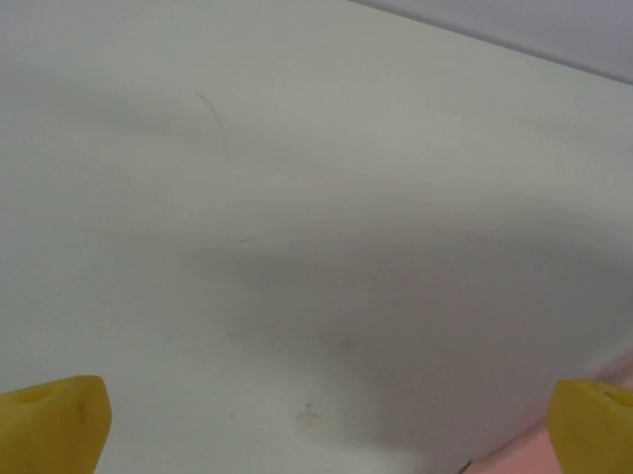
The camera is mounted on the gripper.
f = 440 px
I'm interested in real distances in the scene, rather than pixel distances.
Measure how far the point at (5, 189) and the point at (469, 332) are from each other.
Somewhere around 13.2 inches.
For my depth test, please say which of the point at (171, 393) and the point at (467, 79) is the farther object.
Looks like the point at (467, 79).
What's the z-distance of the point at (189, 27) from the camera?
That's 16.1 inches.
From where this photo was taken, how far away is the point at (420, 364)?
It's about 11.5 inches away.
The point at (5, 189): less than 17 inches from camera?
yes
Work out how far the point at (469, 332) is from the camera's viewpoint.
The camera is 12.3 inches from the point at (469, 332).
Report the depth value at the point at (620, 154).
That's 17.8 inches.
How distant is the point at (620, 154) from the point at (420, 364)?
Looks like 13.5 inches.
